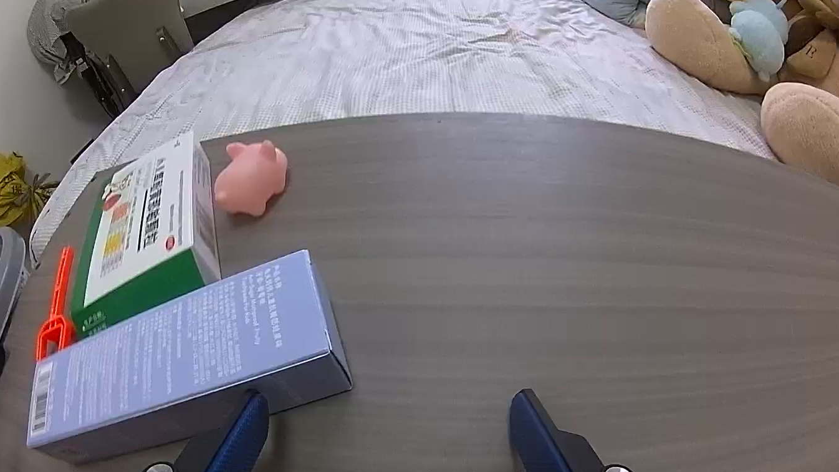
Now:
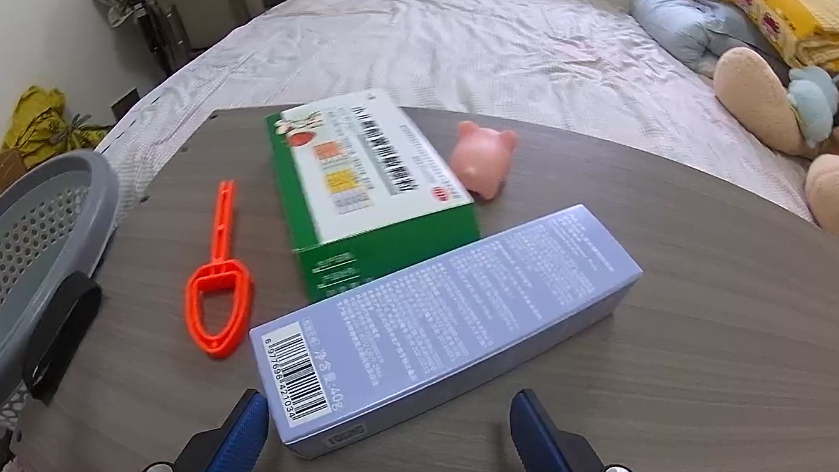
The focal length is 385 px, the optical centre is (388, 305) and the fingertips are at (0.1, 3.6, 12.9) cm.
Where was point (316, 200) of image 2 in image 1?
[94, 264]
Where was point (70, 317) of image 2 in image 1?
out of view
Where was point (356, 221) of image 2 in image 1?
[108, 282]
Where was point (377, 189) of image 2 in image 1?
[130, 248]
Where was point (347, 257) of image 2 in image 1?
[100, 316]
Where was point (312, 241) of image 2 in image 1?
[81, 304]
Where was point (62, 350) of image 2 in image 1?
out of view
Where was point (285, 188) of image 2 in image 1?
[84, 255]
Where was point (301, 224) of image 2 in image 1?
[80, 288]
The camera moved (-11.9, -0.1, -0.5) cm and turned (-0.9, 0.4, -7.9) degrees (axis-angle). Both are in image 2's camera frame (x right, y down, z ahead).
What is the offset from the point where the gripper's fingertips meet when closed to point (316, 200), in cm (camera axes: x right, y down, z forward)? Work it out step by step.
Same point in image 1: (94, 264)
Lens distortion: too large to triangulate
Estimated depth: about 16.3 cm
Right of the camera: about -3.2 cm
Down from the camera: about -4.6 cm
Offset = (right, down, depth) - fingertips = (-3.2, -4.6, 16.3) - (0.1, 3.6, 12.9) = (-3.3, -8.2, 3.4) cm
Would closing now pinch that exact spot? no
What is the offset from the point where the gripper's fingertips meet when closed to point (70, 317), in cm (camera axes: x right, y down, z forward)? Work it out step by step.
Same point in image 1: out of view, so can't triangulate
Estimated depth: about 15.4 cm
Right of the camera: about -17.2 cm
Down from the camera: about 0.6 cm
Offset = (right, down, depth) - fingertips = (-17.2, 0.6, 15.4) - (0.1, 3.6, 12.9) = (-17.3, -3.0, 2.5) cm
Would closing now pinch that exact spot? no
